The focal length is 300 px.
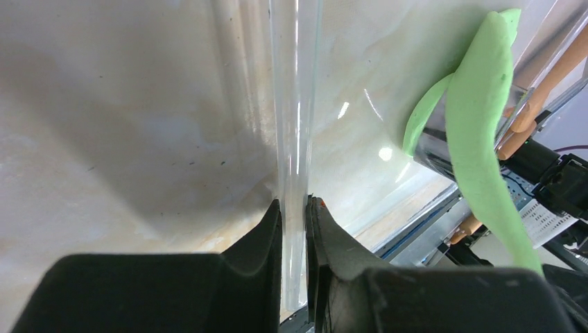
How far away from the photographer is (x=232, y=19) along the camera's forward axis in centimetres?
7.8

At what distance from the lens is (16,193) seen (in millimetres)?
72

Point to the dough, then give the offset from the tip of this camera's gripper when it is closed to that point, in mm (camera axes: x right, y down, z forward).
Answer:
(478, 139), offset (94, -34, 7)

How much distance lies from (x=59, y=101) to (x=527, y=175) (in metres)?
0.607

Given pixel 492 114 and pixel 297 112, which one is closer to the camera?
pixel 297 112

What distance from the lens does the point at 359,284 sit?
0.136ft

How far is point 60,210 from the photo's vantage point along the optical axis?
0.082 m

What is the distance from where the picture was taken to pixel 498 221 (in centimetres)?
15.5

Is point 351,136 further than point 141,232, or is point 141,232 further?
point 351,136

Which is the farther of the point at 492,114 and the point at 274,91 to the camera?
the point at 492,114

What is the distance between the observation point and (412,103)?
17.5 cm

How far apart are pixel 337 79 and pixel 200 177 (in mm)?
65

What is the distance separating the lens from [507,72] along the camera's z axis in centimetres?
15.1

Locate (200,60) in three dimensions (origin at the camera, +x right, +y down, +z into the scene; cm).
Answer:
(-2.6, -2.8, 7.9)

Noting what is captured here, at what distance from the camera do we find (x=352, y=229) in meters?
0.264

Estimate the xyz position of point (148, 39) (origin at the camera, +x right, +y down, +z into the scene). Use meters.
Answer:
(-0.035, -0.029, 0.068)

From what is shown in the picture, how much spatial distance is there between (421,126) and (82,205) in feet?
0.560

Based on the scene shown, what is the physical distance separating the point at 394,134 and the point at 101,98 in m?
0.159
